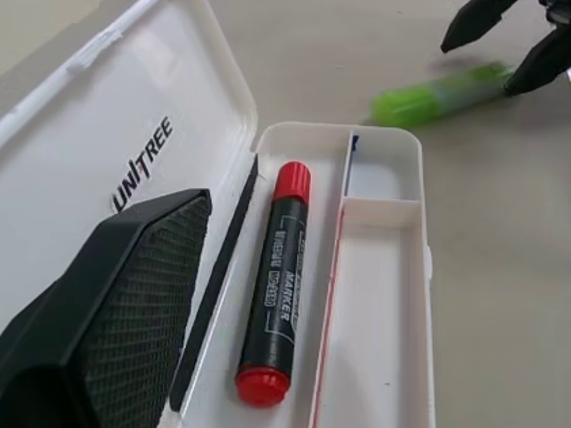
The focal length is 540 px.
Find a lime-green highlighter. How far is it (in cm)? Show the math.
Pixel: (415, 106)
Endpoints: (437, 79), (447, 113)
Apparent size = sqrt((447 - 437)^2 + (113 - 79)^2) = 35 px
Physical size ≈ 2.2 cm
Distance from the camera = focal length * physical size / apparent size = 540 * 2.2 / 35 = 33.9 cm
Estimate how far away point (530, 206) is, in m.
0.259
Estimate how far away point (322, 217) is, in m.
0.245
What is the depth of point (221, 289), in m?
0.210
